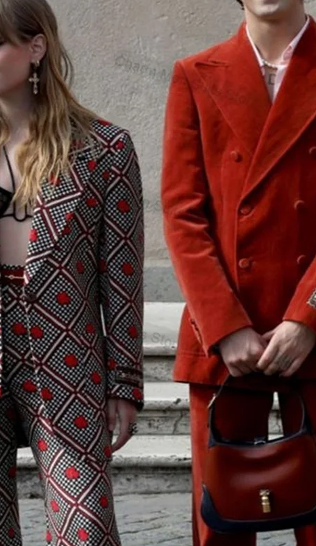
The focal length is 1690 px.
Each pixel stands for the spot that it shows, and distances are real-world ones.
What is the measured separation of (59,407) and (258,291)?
0.52 m

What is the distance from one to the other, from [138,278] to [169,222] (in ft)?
0.52

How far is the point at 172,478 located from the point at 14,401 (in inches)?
122

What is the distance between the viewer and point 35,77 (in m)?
3.88

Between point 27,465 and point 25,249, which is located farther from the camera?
point 27,465

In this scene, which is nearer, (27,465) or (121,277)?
(121,277)

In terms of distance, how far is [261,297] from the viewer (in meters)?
3.82

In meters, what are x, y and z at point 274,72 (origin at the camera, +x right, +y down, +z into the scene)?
(0.27, -0.46, 3.91)

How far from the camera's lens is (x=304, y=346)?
375cm

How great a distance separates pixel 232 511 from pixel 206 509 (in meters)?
0.06

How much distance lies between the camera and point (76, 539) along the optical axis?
3799 mm

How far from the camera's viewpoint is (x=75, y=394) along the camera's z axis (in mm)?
3807

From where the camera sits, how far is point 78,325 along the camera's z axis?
12.5 ft

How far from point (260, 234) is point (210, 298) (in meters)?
0.19

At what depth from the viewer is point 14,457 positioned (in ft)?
12.9

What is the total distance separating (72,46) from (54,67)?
17.4 feet

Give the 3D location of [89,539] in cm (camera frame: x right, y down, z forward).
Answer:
(-15, 60, 379)

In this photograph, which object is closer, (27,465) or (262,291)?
(262,291)

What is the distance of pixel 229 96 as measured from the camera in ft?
12.6

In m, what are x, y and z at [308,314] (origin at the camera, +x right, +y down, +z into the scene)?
(0.33, 0.09, 3.73)

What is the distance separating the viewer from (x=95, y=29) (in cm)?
912
